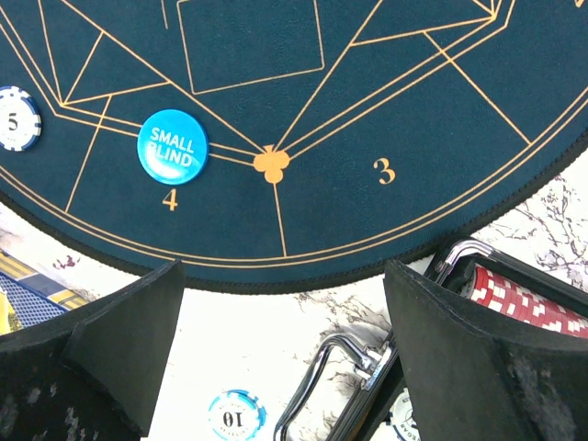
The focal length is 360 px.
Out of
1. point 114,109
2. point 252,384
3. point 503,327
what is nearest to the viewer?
point 503,327

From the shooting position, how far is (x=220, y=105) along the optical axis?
0.785ft

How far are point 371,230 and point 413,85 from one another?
0.094 meters

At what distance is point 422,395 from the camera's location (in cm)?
10.4

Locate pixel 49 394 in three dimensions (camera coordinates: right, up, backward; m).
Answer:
(-0.048, -0.033, -0.069)

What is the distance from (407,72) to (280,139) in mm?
89

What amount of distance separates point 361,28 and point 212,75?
10.0 cm

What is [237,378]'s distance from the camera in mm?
273

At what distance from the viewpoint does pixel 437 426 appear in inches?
3.67

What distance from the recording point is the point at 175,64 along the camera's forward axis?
240 mm

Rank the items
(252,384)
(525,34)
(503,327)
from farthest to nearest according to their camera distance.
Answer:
(252,384) > (525,34) > (503,327)

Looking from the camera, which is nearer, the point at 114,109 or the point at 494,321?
the point at 494,321

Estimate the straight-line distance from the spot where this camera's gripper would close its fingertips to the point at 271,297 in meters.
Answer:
0.115

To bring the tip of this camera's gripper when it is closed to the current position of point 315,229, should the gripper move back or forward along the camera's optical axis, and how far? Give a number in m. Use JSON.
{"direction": "forward", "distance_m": 0.094}

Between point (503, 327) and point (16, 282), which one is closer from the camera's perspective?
point (503, 327)

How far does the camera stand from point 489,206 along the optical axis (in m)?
0.226

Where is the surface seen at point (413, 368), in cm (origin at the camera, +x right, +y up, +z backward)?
(3.6, -4.5, -11.1)

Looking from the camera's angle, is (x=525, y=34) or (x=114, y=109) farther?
(x=114, y=109)

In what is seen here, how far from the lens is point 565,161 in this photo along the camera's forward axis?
21.6 cm

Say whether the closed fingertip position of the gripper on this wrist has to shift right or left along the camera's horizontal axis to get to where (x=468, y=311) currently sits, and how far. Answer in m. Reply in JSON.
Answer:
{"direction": "right", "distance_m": 0.048}

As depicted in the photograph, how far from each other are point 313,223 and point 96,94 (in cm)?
17.8

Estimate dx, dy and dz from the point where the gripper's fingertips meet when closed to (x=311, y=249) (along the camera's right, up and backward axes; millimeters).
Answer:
(16, 2, -97)

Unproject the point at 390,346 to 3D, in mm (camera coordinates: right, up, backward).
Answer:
(57, -76, -219)

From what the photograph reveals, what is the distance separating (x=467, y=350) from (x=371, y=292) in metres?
0.174

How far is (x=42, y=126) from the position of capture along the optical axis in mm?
259

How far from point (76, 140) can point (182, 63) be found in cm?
9.6

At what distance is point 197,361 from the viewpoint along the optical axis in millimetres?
276
